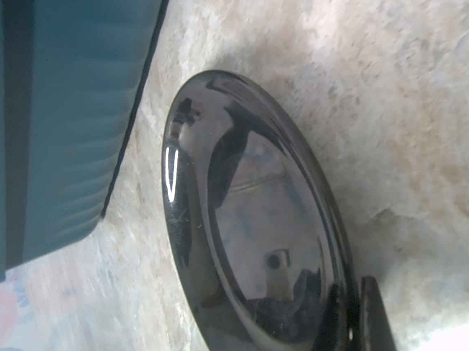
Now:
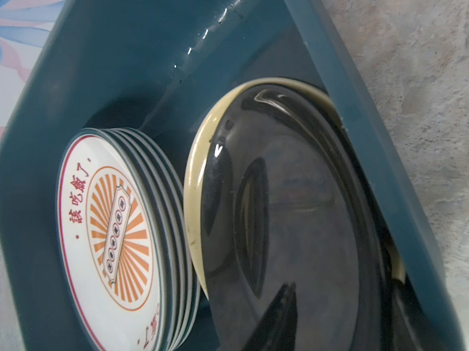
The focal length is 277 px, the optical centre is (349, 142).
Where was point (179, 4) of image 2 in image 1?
out of view
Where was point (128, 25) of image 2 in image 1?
out of view
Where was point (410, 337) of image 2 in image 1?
on the gripper
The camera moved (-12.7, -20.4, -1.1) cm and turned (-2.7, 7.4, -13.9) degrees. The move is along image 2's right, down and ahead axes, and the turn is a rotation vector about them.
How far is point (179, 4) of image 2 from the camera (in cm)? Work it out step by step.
Same point in image 1: out of view, so can't triangulate
Depth ≈ 18.1 cm
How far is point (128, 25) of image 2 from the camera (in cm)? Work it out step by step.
Same point in image 1: out of view, so can't triangulate
Depth ≈ 18.1 cm
